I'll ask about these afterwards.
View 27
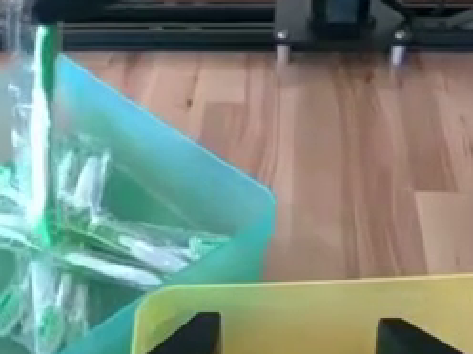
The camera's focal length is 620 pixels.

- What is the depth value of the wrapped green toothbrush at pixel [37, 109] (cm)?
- 33.4 centimetres
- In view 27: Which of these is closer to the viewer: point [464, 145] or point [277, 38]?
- Point [464, 145]
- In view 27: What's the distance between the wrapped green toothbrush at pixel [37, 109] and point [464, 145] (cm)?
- 32.1 centimetres
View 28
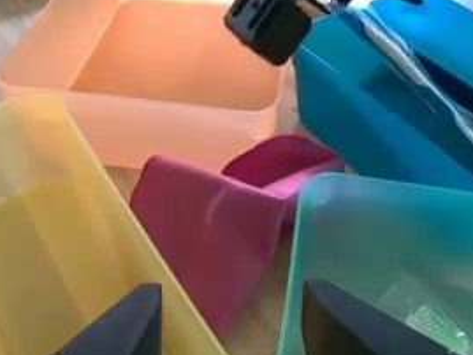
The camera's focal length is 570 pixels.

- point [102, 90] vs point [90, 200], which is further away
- Point [102, 90]
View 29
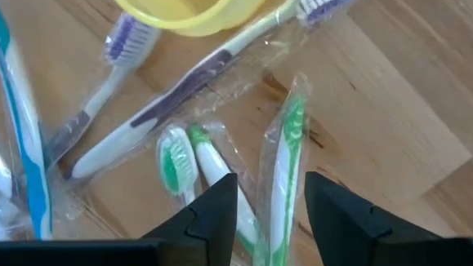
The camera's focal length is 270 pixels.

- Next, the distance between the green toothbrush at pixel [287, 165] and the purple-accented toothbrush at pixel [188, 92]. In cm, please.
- 6.2 centimetres
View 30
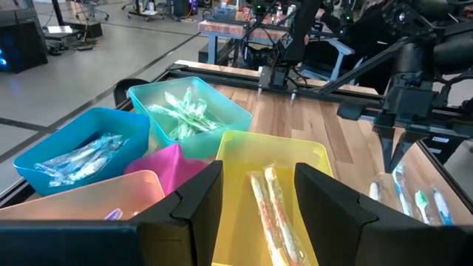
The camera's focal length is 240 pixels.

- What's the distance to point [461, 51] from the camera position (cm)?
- 30.5 centimetres
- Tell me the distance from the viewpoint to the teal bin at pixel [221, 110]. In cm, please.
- 58.4 centimetres
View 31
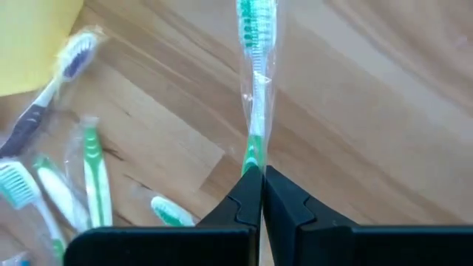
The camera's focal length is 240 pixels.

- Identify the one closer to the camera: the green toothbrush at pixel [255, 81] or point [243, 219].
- Point [243, 219]
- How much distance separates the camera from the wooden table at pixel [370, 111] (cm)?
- 13.7 centimetres
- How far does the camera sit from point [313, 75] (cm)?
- 13.9 centimetres
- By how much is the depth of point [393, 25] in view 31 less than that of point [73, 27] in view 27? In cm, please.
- 51.1 centimetres
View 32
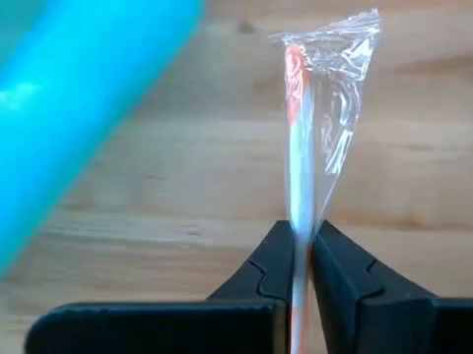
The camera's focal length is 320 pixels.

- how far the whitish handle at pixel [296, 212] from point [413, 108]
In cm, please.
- 7.0 centimetres
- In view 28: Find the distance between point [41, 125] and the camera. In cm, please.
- 35.5 centimetres
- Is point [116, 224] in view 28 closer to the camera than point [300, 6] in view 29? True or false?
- False
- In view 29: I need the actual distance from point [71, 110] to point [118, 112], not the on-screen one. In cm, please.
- 2.7 centimetres
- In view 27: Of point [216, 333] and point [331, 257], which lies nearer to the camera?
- Point [216, 333]
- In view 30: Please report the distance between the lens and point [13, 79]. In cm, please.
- 262.7 centimetres
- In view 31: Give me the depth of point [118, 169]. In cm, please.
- 17.1 centimetres
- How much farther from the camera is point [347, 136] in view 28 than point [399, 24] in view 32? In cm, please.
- 25.8 centimetres
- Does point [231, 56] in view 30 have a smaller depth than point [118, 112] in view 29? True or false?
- False
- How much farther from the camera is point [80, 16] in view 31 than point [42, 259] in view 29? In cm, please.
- 12.0 centimetres
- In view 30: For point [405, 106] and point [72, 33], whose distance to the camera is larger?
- Point [72, 33]
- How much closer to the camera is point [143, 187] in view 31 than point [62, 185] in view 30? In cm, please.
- 14.1 centimetres
